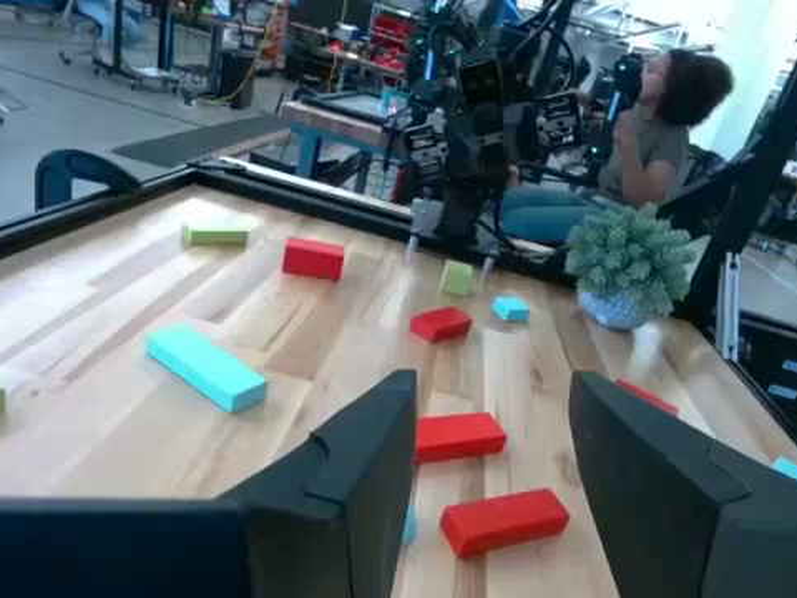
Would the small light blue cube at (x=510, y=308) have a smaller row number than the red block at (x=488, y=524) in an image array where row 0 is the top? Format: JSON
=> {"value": "yes"}
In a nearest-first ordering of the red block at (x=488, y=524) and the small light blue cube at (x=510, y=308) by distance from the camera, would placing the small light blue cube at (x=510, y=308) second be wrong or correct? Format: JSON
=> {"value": "correct"}
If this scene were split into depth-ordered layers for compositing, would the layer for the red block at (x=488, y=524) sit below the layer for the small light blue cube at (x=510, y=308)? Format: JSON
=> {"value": "no"}
